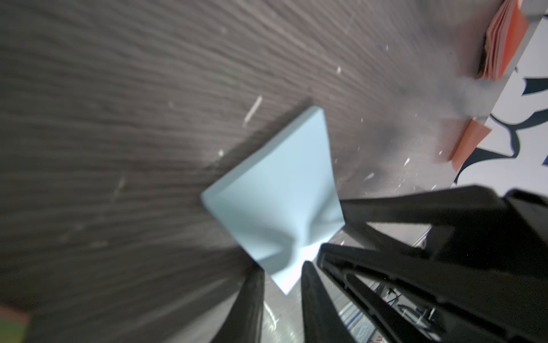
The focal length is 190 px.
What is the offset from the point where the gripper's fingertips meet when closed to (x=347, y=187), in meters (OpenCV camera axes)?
(0.043, -0.037, 0.027)

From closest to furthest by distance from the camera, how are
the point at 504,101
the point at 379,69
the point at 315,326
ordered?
1. the point at 315,326
2. the point at 379,69
3. the point at 504,101

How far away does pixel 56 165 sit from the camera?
1.48 inches

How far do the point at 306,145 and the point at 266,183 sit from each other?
0.02 meters

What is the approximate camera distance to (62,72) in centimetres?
3.4

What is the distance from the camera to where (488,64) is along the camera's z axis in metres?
0.22

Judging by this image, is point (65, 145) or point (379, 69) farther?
point (379, 69)

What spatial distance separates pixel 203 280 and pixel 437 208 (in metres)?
0.11

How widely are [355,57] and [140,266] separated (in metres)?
0.10

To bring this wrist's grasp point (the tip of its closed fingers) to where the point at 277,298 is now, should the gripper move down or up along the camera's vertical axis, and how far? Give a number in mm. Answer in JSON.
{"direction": "down", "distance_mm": 27}

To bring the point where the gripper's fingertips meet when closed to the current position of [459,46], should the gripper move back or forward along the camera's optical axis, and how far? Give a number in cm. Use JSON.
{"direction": "forward", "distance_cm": 6.0}

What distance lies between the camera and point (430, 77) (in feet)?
0.46

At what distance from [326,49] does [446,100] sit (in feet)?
0.64

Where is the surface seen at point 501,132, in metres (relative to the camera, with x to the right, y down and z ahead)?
(0.608, -0.083, 0.522)

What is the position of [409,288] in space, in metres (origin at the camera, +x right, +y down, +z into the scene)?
(0.049, 0.043, 0.072)

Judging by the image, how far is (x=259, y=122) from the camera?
6.3 centimetres

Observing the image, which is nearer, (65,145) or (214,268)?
(65,145)

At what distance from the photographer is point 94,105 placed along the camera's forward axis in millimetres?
38

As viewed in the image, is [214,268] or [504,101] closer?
[214,268]

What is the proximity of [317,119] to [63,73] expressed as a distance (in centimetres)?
6.7

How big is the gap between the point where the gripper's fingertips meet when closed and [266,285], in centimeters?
1.7

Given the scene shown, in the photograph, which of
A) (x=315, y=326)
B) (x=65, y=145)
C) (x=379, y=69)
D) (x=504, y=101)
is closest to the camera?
(x=65, y=145)

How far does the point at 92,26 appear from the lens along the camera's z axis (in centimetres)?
3.4

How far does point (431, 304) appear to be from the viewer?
0.219 feet

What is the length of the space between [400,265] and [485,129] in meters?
0.40

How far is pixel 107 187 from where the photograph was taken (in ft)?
0.14

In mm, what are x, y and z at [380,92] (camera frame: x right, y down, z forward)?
(55, -37, 104)
